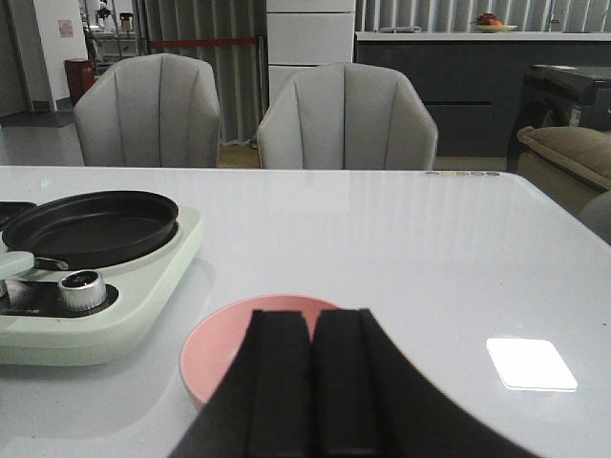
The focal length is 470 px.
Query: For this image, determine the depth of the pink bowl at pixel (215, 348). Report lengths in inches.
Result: 14.1 in
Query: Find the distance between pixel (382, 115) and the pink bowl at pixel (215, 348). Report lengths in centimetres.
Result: 105.5 cm
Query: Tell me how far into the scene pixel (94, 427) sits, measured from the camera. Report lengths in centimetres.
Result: 34.0 cm
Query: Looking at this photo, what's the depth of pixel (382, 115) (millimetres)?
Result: 1300 mm
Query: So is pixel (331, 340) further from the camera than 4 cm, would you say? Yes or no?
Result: yes
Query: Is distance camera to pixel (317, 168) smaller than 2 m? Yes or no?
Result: yes
